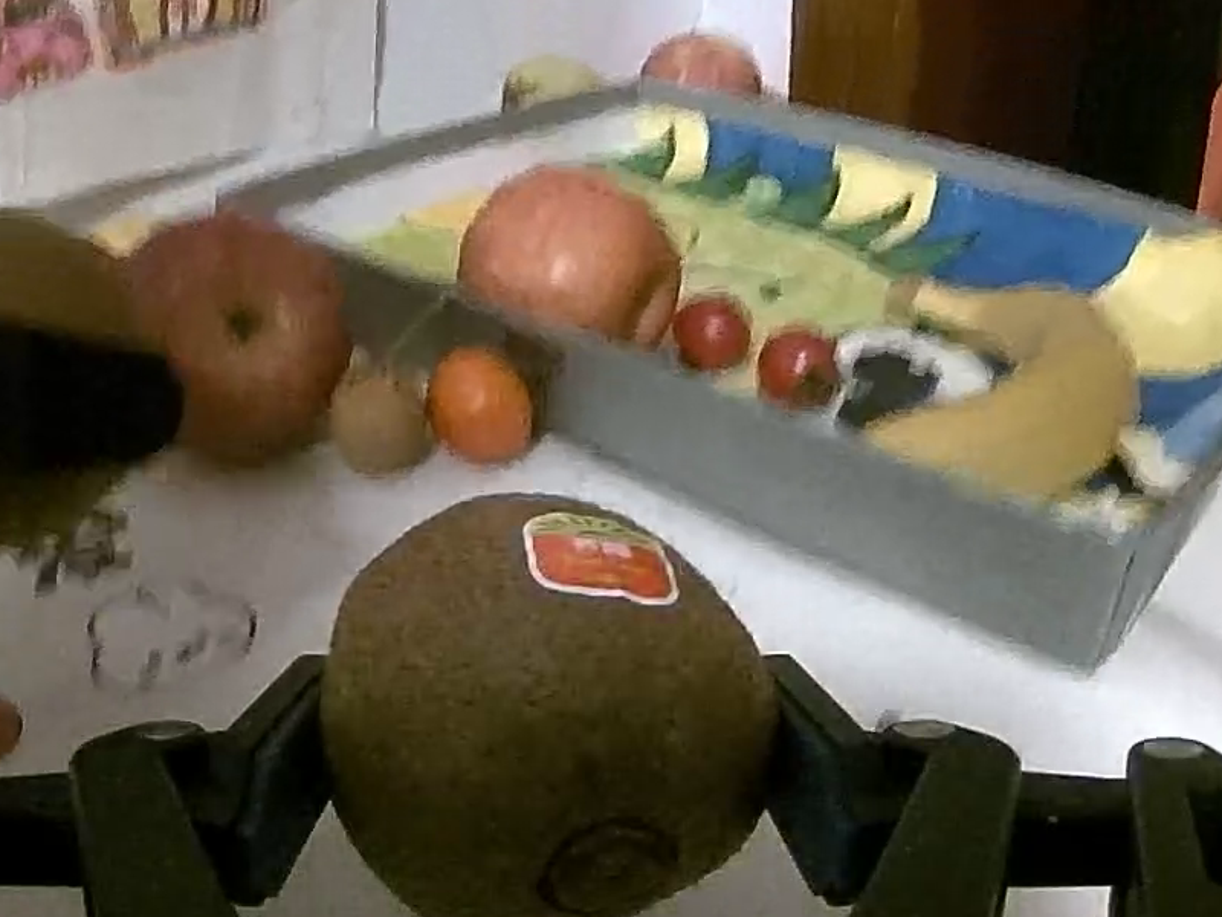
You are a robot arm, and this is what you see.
As seen in the frame, should the grey tray at (x=1063, y=590) be carried up or down to reach the banana at (x=1047, y=431)?
A) down
B) up
B)
Check this for me: is the red apple at (x=562, y=245) wider than 14 centimeters?
A) Yes
B) No
B)
Considering only horizontal position, should the banana at (x=1047, y=431) be moved right or left to be centred in the frame?
A) left
B) right
A)
Moving the red apple at (x=562, y=245) horizontally to reach the grey tray at (x=1063, y=590): right or left?
A) left
B) right
B)
